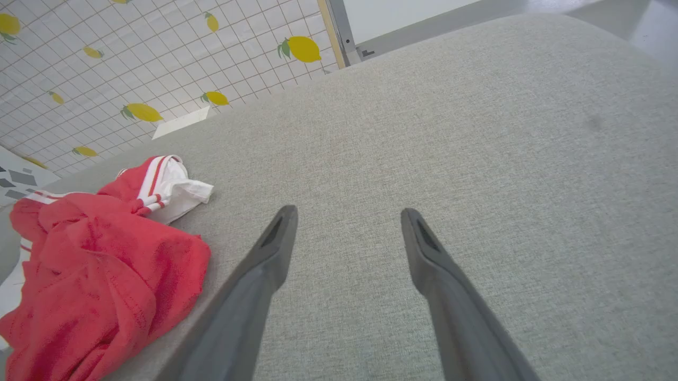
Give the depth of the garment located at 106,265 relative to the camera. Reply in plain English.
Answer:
Seen from the camera, the garment located at 106,265 lies at a depth of 19.0cm.
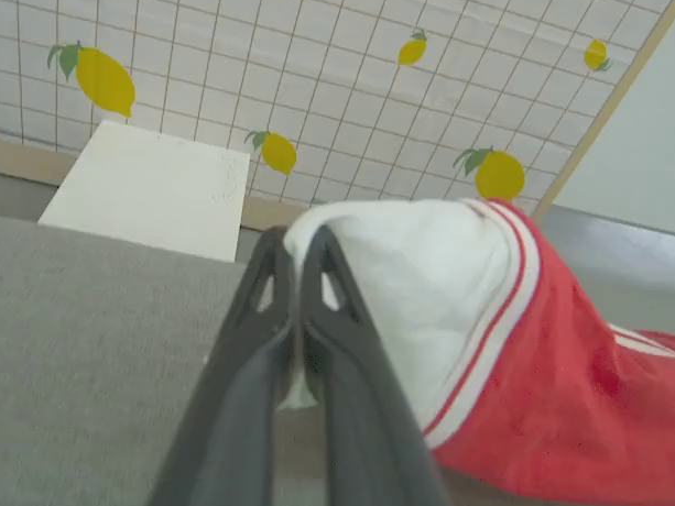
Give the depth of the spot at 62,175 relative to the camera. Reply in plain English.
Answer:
Seen from the camera, the spot at 62,175 lies at a depth of 77.3cm.
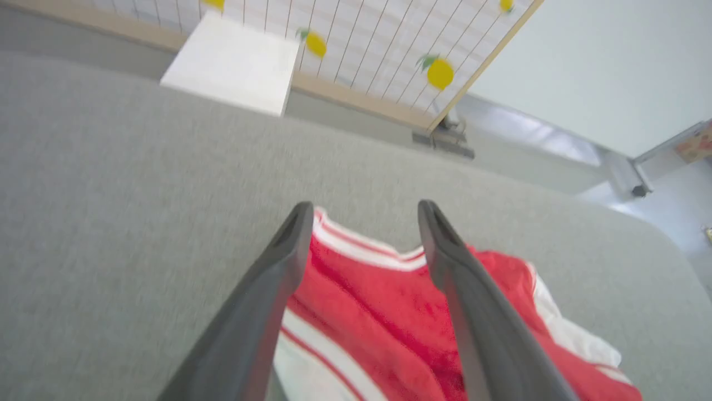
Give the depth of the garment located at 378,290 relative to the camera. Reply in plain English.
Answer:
Seen from the camera, the garment located at 378,290 lies at a depth of 20.4cm.
